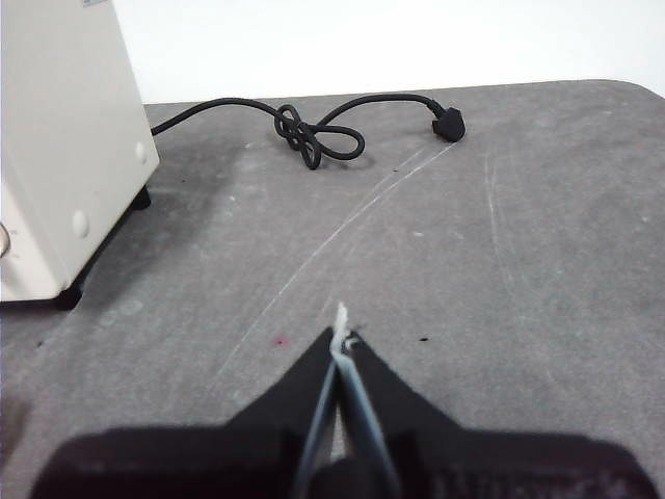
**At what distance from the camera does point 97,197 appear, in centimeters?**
34.2

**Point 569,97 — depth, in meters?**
0.642

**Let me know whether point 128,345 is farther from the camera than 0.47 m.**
Nope

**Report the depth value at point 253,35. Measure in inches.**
26.9

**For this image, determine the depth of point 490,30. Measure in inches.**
26.3

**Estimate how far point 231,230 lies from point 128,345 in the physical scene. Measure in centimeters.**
14.0

